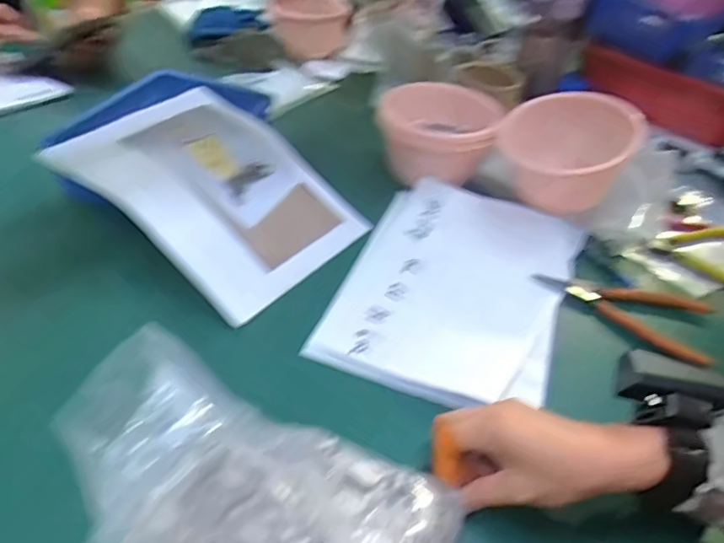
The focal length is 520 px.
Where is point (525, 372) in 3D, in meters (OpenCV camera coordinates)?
(0.153, 0.094, 0.490)

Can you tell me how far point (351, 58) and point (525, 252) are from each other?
0.606 metres

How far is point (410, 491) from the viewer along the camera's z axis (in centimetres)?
33.9

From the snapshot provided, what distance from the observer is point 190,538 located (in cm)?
31.4

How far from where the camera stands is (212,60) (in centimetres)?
95.8

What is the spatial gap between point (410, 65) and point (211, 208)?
2.039 ft

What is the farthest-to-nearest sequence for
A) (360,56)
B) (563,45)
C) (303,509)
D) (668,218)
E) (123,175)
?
(360,56) > (563,45) > (668,218) > (123,175) > (303,509)

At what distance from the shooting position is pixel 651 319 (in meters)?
0.544

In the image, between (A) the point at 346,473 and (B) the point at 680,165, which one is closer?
(A) the point at 346,473

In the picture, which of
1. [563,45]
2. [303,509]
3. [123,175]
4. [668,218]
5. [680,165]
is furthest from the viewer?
[563,45]

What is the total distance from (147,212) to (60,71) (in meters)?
0.507

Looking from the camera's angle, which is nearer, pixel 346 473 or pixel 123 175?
pixel 346 473

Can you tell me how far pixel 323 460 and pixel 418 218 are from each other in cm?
36.3

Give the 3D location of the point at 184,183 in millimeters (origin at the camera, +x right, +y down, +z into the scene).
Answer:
(-179, -89, 529)

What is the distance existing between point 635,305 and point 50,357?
0.629m

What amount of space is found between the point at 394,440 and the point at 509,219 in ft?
0.995

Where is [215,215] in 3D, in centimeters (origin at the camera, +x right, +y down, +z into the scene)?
(-14.8, -5.7, 53.0)

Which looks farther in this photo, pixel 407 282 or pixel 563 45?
pixel 563 45

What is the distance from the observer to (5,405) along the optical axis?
1.801 ft

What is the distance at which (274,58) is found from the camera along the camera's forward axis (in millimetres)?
917

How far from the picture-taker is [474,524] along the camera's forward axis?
1.174 feet

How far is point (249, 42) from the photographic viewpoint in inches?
35.83

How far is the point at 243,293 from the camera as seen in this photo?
503 millimetres
